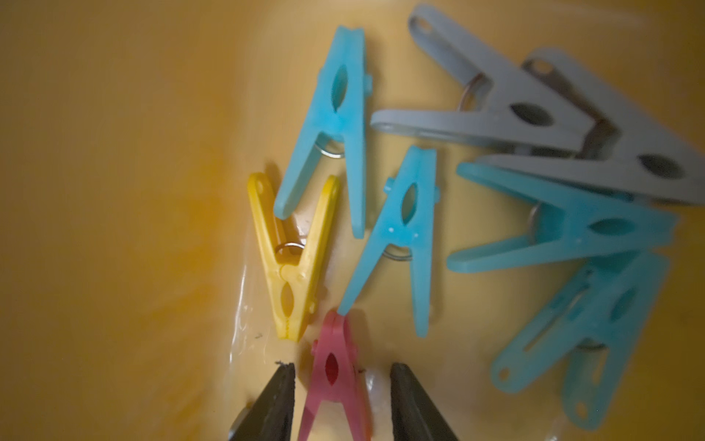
The depth at the pink clothespin at pixel (333, 384) is 9.0 centimeters.
I need to move sideways to line up with the pink clothespin at pixel (333, 384), and the move is 0.4 centimeters to the left.
